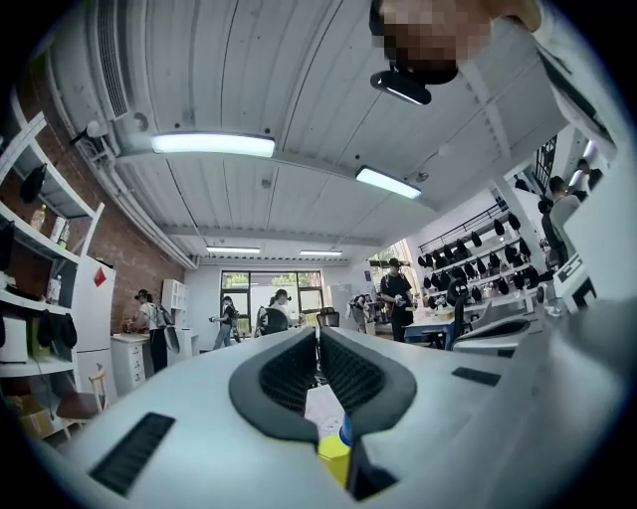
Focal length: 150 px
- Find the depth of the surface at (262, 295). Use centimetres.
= 441
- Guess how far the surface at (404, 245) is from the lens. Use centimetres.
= 621
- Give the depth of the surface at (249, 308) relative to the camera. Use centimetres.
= 420
